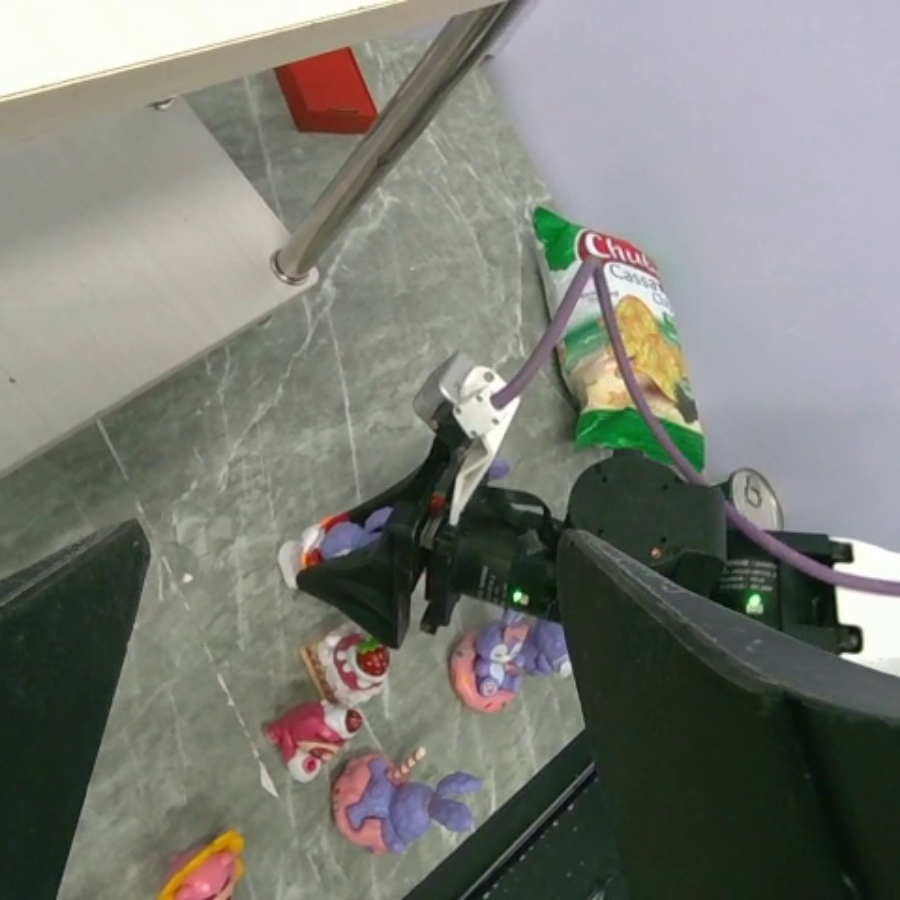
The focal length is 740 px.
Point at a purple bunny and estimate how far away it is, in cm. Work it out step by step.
Location: (405, 807)
Edges: (358, 800), (473, 820)
Size in pixels = √((473 − 358)² + (820 − 800)²) = 117 px
Real size ≈ 7.5 cm
Distance from the camera = focal length × real size ÷ size in pixels = 740 × 7.5 ÷ 117 = 47.4 cm
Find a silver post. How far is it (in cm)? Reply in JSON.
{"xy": [467, 36], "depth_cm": 35.7}
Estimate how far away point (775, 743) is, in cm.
6.6
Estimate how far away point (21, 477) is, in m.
0.46
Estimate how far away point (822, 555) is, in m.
0.37
